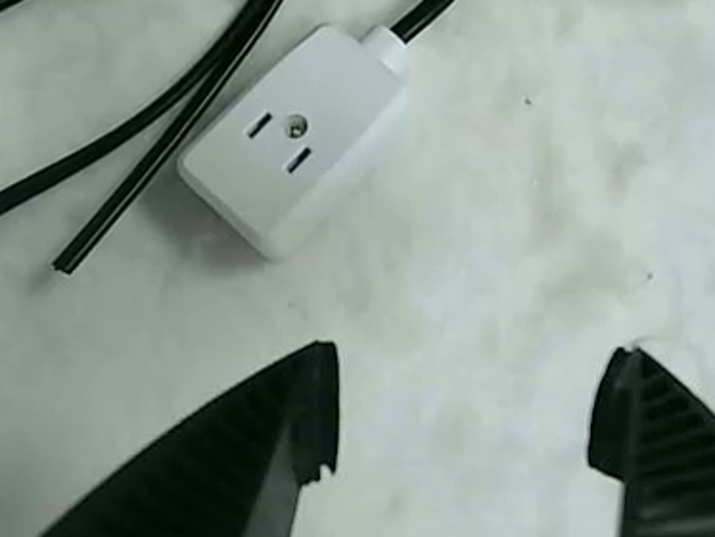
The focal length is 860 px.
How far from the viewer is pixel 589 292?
0.653ft

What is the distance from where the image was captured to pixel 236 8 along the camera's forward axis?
0.212m

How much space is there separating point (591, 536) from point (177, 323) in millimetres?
104

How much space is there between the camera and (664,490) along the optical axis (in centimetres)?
9.6

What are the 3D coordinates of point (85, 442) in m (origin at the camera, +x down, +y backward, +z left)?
(0.038, -0.197, 0.060)

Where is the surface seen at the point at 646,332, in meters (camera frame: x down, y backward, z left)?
(0.015, -0.197, -0.067)

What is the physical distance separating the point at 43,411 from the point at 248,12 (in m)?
0.103

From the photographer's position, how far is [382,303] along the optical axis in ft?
0.656

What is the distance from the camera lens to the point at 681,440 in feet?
0.348

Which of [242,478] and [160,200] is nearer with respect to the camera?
[242,478]

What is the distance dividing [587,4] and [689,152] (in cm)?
4.4

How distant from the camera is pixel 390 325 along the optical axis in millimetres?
199

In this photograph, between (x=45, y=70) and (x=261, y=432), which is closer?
(x=261, y=432)

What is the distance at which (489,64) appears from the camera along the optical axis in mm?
208

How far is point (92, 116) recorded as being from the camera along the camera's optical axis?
0.209m

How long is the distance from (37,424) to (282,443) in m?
0.106

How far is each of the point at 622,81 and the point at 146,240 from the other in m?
0.120

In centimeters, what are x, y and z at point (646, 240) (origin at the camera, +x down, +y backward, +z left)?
(-0.7, -20.1, -6.8)

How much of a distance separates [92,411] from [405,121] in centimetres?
9.8

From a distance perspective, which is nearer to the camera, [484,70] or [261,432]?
[261,432]

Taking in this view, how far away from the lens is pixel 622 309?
0.198m
